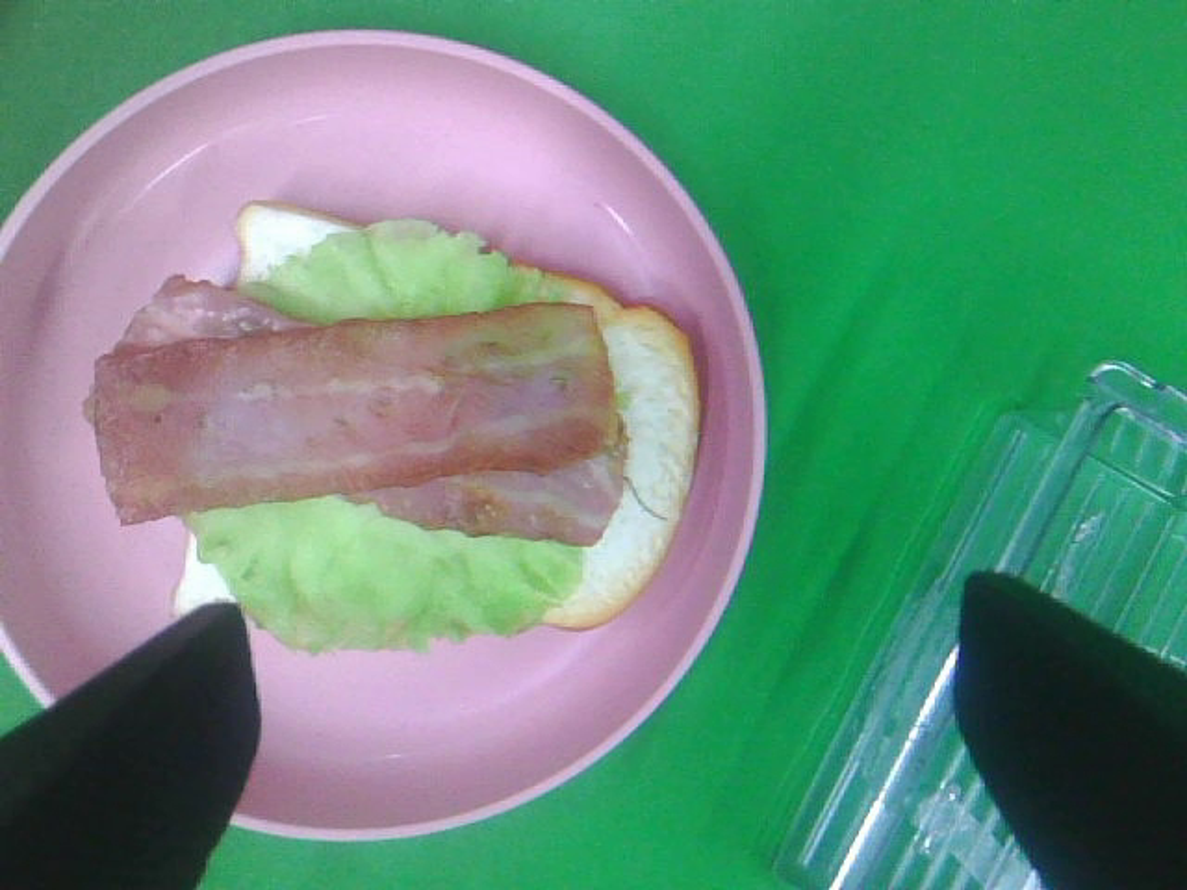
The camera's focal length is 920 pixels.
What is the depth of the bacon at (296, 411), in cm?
22.5
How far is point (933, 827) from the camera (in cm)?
31.3
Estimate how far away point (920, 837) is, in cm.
31.2
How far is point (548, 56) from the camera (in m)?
0.269
